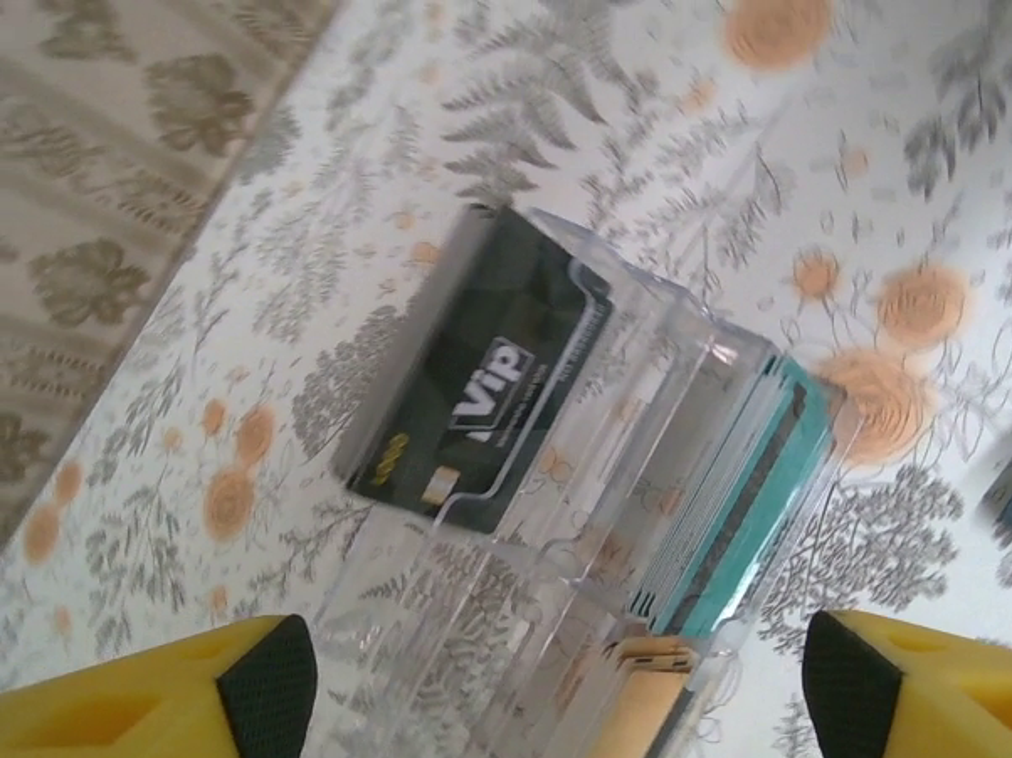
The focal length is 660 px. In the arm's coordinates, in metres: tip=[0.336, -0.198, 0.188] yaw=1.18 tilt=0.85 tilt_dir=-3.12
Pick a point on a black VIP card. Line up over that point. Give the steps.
Black VIP card: at (479, 399)
Going straight down, the gripper lands at: (738, 622)
Gap right in the picture: about -0.054 m
Gap up in the picture: about 0.064 m
Picture right, in the arm's axes = (cos(yaw), sin(yaw)) = (cos(1.18), sin(1.18)) = (0.381, 0.925)
Picture up, in the arm's axes = (-sin(yaw), cos(yaw)) = (-0.925, 0.381)
Move = gap right * picture right + gap up * picture up = -0.054 * (0.381, 0.925) + 0.064 * (-0.925, 0.381) = (-0.080, -0.026) m
Target = tip + move = (0.336, -0.198) + (-0.080, -0.026) = (0.256, -0.224) m
Distance to move = sqrt((-0.080)^2 + (-0.026)^2) = 0.084 m
Lined up to begin with (within 0.02 m)? 0.084 >= 0.02, so no
